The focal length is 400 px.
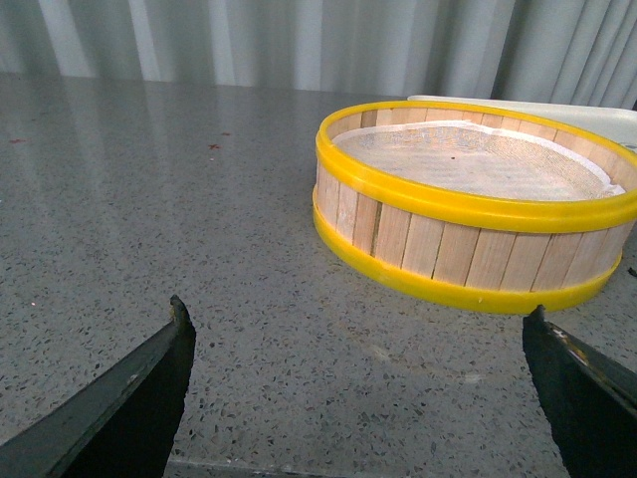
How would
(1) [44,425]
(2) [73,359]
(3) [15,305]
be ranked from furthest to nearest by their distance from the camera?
(3) [15,305] → (2) [73,359] → (1) [44,425]

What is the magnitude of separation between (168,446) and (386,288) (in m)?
0.170

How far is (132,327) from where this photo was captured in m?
0.200

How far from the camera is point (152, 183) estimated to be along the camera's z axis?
352mm

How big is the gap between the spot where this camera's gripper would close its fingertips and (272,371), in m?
0.091

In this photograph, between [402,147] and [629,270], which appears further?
[402,147]

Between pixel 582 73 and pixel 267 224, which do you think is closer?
pixel 267 224

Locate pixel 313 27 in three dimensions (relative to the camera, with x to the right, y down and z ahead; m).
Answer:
(-0.009, -0.370, 0.672)

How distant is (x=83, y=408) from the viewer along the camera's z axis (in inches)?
2.61

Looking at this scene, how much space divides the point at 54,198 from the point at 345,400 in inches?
11.43

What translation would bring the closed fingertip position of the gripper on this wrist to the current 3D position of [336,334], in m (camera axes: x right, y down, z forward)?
(0.001, 0.024, 0.102)

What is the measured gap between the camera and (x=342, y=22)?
0.684 metres

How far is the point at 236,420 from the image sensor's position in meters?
0.159

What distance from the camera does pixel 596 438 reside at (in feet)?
0.250

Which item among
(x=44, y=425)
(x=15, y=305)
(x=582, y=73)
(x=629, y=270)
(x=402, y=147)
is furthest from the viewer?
(x=582, y=73)

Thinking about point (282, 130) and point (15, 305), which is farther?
point (282, 130)

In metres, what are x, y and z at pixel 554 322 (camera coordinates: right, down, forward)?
(0.132, 0.043, 0.219)

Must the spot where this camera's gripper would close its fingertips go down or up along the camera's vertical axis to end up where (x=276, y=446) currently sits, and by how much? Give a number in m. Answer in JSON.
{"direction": "down", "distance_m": 0.056}

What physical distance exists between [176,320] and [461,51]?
73.9 centimetres

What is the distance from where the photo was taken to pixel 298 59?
709 millimetres

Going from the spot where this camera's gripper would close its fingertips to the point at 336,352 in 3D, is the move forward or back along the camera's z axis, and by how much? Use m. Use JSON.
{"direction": "forward", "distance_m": 0.091}

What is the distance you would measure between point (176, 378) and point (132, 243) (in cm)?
20.3

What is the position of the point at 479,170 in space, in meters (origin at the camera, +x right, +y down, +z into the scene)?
(0.135, -0.062, 0.330)

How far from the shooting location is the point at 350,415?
0.535 ft

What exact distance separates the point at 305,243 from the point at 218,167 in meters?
0.161

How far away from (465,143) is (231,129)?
11.22 inches

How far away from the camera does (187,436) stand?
0.153 metres
